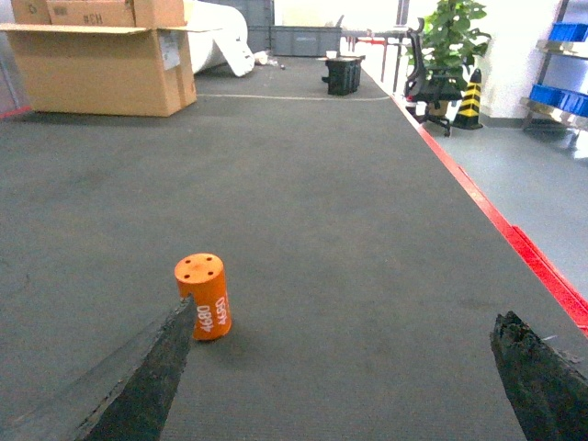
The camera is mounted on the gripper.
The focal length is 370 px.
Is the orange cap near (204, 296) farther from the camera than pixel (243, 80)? No
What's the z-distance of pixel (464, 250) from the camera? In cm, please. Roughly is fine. 53
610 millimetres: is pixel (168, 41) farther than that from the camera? Yes
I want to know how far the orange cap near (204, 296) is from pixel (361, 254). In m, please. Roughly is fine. 0.25
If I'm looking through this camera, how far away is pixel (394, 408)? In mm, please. 314
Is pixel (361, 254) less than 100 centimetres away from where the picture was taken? Yes
